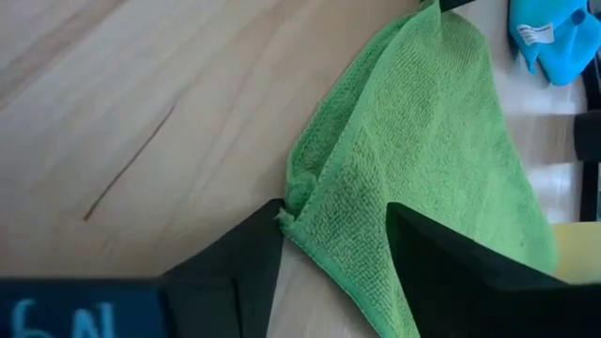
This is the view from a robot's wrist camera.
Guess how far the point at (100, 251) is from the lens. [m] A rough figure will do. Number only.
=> 0.07
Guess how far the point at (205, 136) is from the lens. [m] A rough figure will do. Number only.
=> 0.09
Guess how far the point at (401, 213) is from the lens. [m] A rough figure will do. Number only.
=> 0.09
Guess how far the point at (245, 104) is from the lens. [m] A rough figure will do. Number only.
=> 0.09
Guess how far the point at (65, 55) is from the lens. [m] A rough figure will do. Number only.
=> 0.07
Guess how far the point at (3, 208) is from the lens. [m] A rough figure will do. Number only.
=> 0.06
